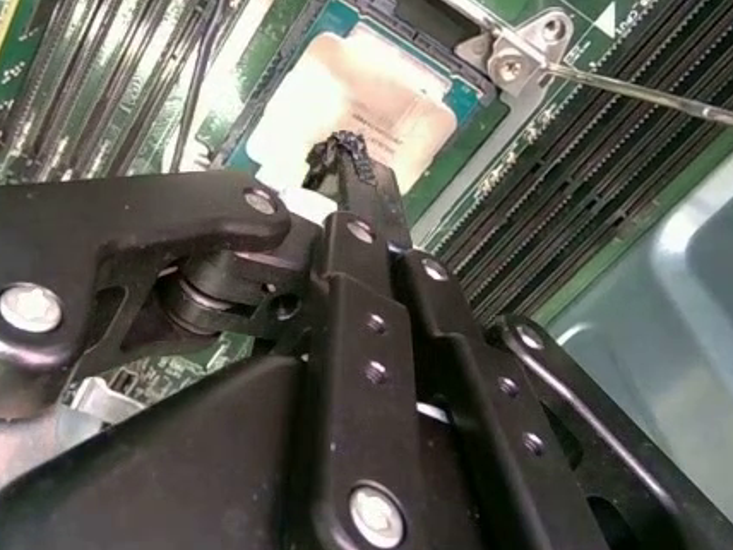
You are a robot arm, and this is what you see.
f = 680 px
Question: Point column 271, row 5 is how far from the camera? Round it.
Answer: 16 centimeters.

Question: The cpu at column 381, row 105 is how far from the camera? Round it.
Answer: 17 centimeters.

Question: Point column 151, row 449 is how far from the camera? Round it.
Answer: 7 centimeters.

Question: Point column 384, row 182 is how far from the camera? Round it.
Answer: 16 centimeters.

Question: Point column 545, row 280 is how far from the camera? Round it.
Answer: 21 centimeters.

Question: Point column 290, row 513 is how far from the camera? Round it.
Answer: 7 centimeters.

